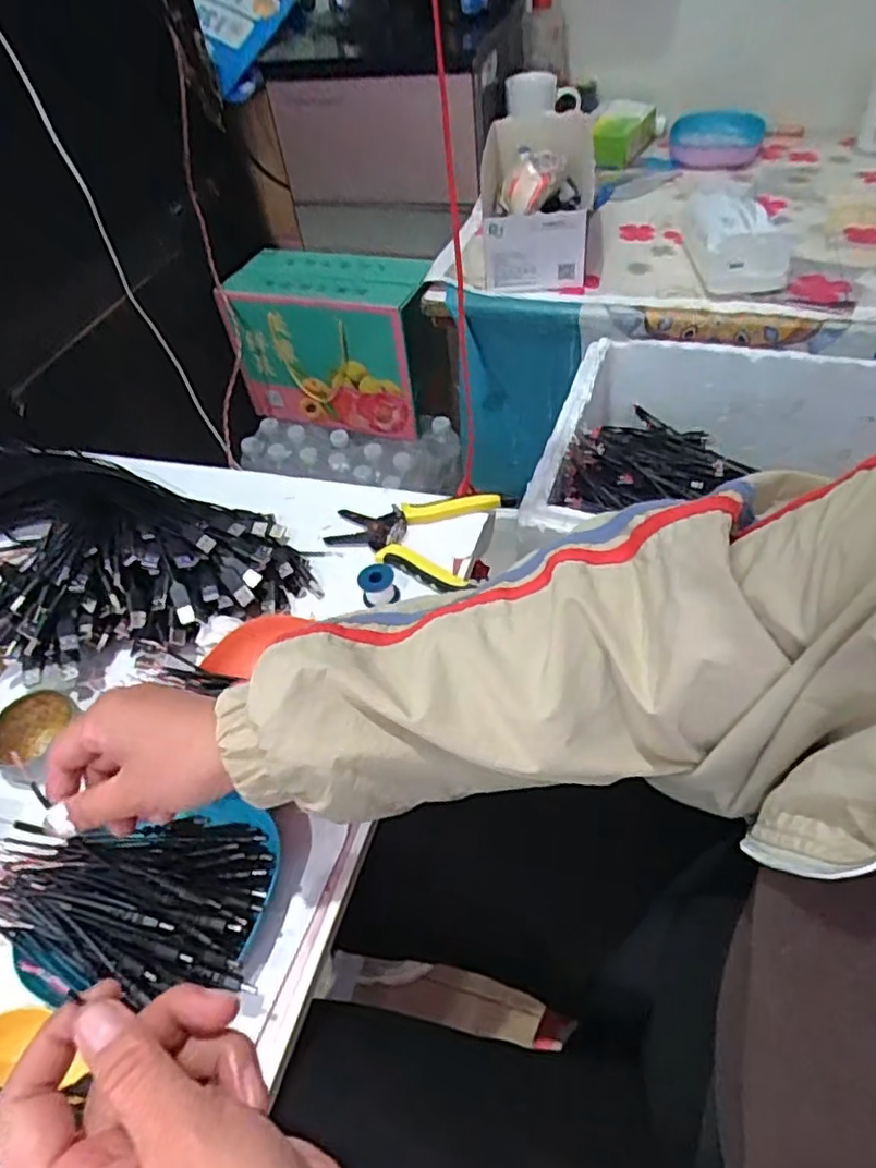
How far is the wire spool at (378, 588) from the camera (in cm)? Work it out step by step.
Edge pixels: (371, 564), (385, 605)
Physical size ≈ 3.6 cm
Apparent size = √((385 - 371)² + (605 - 564)²) = 43 px
Focal length ≈ 700 px
Distance from the camera = focal length × physical size / apparent size = 700 × 3.6 / 43 = 58.6 cm
